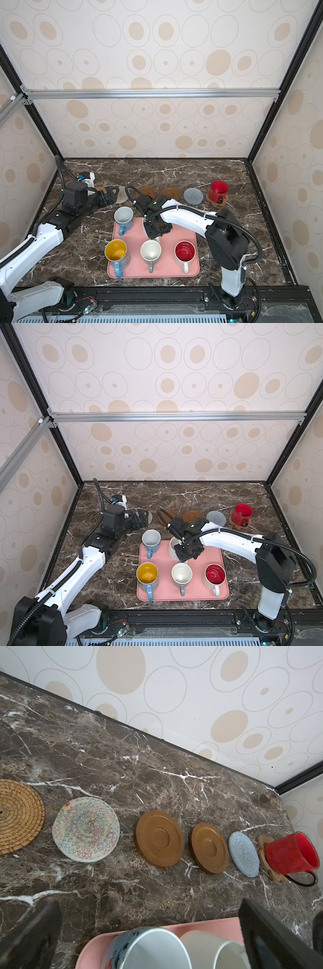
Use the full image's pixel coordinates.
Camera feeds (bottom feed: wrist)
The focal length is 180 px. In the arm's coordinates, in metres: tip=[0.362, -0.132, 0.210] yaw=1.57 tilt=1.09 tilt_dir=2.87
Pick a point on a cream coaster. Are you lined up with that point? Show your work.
Cream coaster: at (86, 829)
Where the gripper would land, going straight down: (78, 923)
Error right in the image ≈ -0.014 m (measured parallel to the ground, though from here the point appears right of the landing spot)
Error up in the image ≈ 0.124 m
Image right, in the arm's axes = (cos(yaw), sin(yaw)) = (cos(1.57), sin(1.57)) = (0.001, 1.000)
Image up, in the arm's axes = (-sin(yaw), cos(yaw)) = (-1.000, 0.001)
Move = error right × image right + error up × image up = -0.014 × (0.001, 1.000) + 0.124 × (-1.000, 0.001) = (-0.124, -0.014) m
Target = tip + move = (0.362, -0.132) + (-0.124, -0.014) = (0.238, -0.146) m
Length of the move = √((-0.124)² + (-0.014)²) = 0.125 m
Lined up (within 0.02 m)? 0.125 ≥ 0.02, so no
